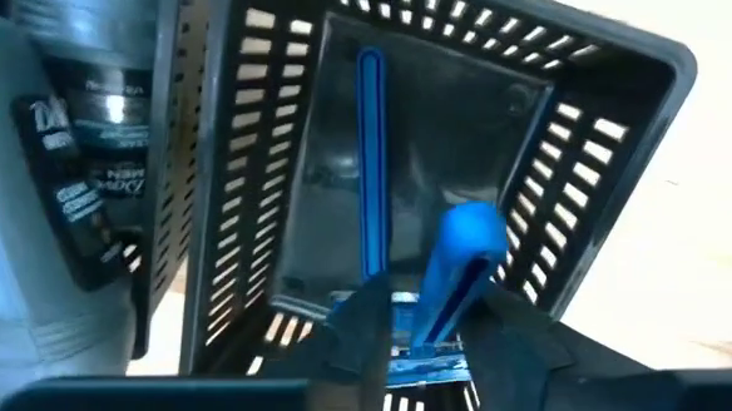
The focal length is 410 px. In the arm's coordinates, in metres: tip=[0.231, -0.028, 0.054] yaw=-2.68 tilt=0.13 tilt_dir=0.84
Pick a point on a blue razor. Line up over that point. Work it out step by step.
Blue razor: pixel (453, 271)
Where the gripper would land: (438, 208)
Gap right in the image ≈ 0.003 m
Gap up in the image ≈ 0.022 m (measured parallel to the ground, though from here the point appears below the landing spot)
Image right, in the arm's axes = (cos(yaw), sin(yaw)) = (cos(-2.68), sin(-2.68)) = (-0.895, -0.445)
Image up, in the arm's axes = (-sin(yaw), cos(yaw)) = (0.445, -0.895)
Move = gap right × image right + gap up × image up = 0.003 × (-0.895, -0.445) + 0.022 × (0.445, -0.895) = (0.007, -0.021) m
New position = tip + move = (0.231, -0.028) + (0.007, -0.021) = (0.238, -0.049) m
Length of the move = √(0.007² + (-0.021)²) = 0.022 m
Lined up already (within 0.02 m)? 0.022 ≥ 0.02, so no
